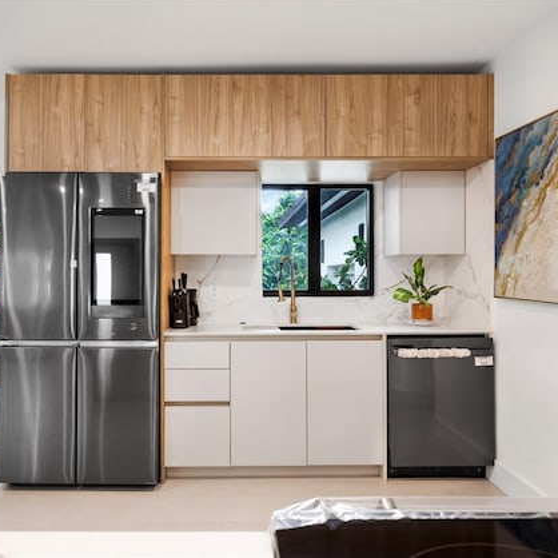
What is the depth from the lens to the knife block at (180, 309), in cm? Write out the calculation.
Opposite edges: (179, 289), (180, 328)
Physical size parallel to the image plane ≈ 25.8 cm
Size in pixels = √((180 - 179)² + (328 - 289)²) = 39 px
Focal length ≈ 550 px
Depth = focal length × physical size / size in pixels = 550 × 25.8 / 39 = 363.8 cm
